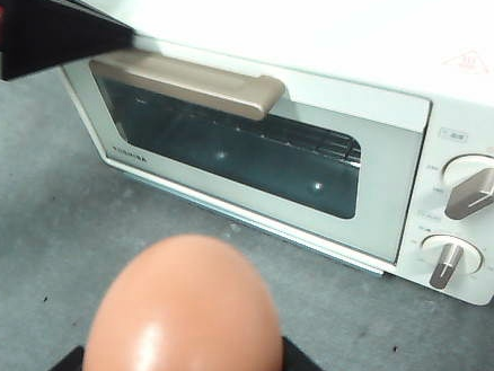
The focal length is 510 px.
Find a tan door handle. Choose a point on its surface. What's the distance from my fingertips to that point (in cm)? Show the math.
Where the fingertips would meet: pixel (183, 357), depth ≈ 12.3 cm
Tan door handle: pixel (231, 93), depth ≈ 30.1 cm
Ahead = object depth - fingertip depth = 30.1 - 12.3 = 17.8 cm
Right of the fingertips ≈ 3.0 cm
Down from the fingertips ≈ -11.4 cm
Distance = √(ahead² + right² + down²) = √(17.8² + 3.0² + (-11.4)²) = 21.3 cm
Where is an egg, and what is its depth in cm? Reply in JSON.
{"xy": [184, 360], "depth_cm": 9.1}
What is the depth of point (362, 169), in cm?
32.3
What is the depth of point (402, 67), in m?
0.261
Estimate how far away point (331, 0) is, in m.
0.305
